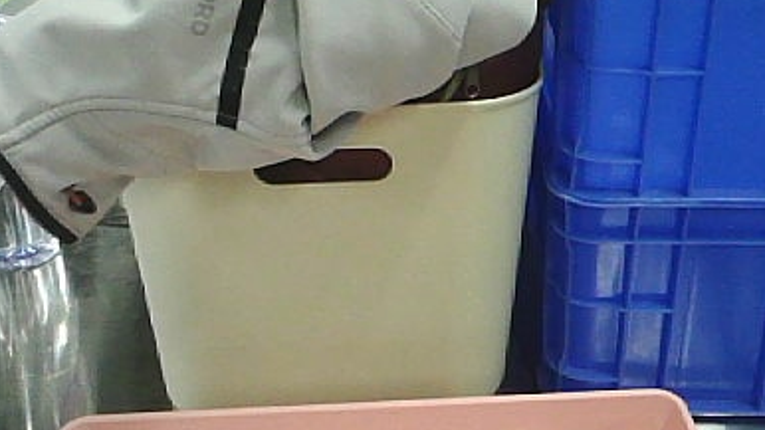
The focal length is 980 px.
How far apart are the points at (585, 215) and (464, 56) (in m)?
0.160
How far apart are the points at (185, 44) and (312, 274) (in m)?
0.199
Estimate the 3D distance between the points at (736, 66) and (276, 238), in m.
0.279
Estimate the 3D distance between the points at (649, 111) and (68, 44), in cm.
30.9
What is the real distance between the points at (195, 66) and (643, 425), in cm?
29.8
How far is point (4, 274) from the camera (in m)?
0.814
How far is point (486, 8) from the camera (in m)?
0.462
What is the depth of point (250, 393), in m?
0.615
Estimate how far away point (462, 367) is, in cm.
61.9
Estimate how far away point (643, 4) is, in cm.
52.8
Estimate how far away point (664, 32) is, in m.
0.534
